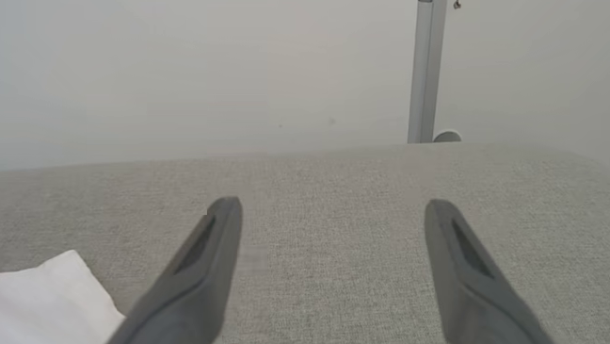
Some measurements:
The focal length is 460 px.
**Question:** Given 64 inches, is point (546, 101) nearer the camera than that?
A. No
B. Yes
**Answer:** B

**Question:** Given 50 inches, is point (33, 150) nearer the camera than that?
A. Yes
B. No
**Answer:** A

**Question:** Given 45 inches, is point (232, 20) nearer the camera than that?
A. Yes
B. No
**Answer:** A

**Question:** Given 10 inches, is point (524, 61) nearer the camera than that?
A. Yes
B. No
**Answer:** B

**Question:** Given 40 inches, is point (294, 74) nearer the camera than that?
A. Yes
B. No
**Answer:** A

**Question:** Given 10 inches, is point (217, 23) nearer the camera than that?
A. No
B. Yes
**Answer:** A

